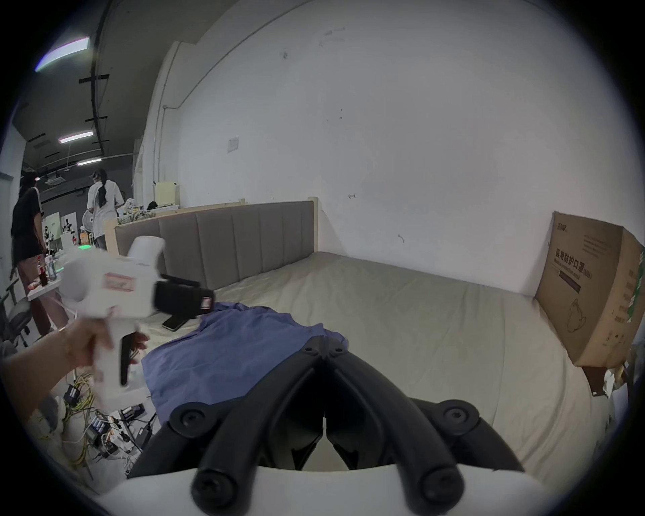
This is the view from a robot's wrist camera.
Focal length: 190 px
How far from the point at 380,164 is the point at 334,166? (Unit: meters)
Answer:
0.310 m
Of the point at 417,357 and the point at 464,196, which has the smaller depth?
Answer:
the point at 417,357
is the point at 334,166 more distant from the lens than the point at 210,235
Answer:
yes
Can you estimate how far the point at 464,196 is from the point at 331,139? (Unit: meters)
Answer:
0.891 m
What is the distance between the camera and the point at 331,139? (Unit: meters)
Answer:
1.114 m
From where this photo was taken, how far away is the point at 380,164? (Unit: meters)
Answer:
0.997 m
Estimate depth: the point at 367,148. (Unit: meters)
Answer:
1.011 m
